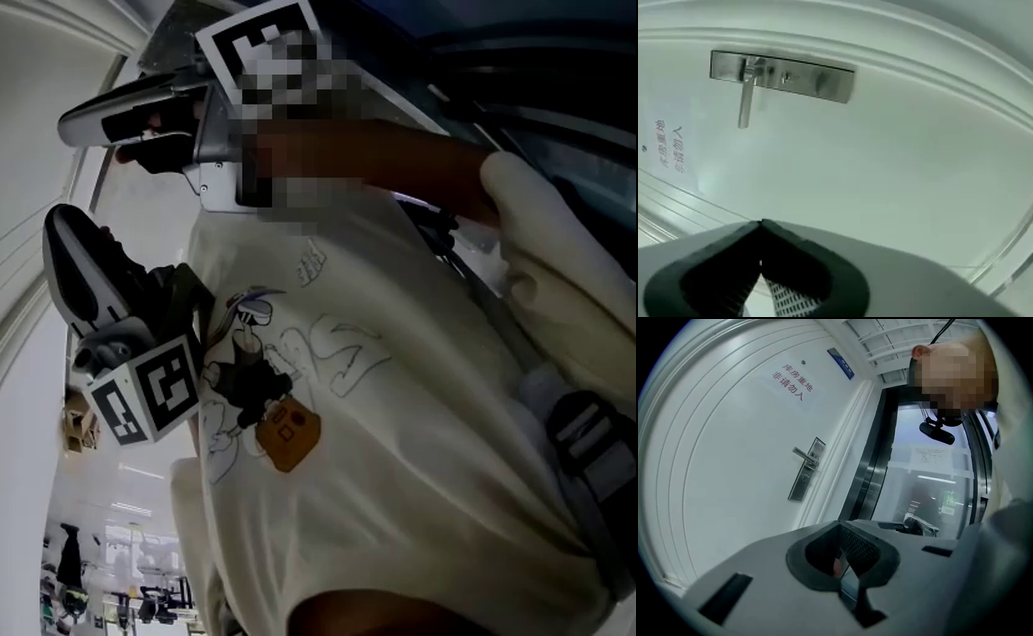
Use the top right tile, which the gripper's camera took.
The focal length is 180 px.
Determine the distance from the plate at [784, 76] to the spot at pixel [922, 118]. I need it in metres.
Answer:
About 0.333 m.
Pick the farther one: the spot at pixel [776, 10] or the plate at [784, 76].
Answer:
The plate at [784, 76].
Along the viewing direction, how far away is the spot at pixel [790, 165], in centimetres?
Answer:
About 50.2 cm.
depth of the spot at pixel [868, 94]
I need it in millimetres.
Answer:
About 417 mm.
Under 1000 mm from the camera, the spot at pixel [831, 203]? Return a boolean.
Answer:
True
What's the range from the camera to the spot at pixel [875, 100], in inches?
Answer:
About 16.7 in.
